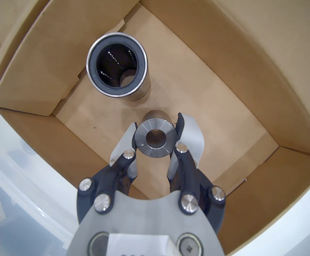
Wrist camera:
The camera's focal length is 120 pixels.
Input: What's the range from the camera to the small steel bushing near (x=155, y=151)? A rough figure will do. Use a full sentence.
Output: From the viewpoint of this photo, the small steel bushing near (x=155, y=151) is 106mm away.
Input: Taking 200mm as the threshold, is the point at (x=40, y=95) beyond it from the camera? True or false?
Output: False.
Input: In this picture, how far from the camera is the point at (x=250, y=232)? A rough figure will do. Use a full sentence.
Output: The point at (x=250, y=232) has a depth from the camera of 117mm.
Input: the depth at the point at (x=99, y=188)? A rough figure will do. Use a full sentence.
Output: Seen from the camera, the point at (x=99, y=188) lies at a depth of 64mm.
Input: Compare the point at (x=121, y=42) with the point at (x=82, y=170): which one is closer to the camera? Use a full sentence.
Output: When the point at (x=121, y=42) and the point at (x=82, y=170) are compared by distance to the camera, the closer is the point at (x=121, y=42).
